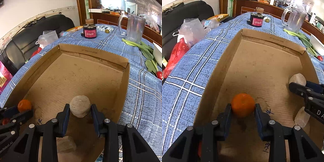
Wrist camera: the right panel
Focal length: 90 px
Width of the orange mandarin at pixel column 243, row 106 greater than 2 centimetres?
yes
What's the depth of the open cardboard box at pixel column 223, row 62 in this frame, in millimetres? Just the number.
142
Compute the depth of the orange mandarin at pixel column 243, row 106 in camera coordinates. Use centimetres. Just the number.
10.3
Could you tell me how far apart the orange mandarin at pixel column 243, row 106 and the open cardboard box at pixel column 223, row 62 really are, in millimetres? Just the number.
84
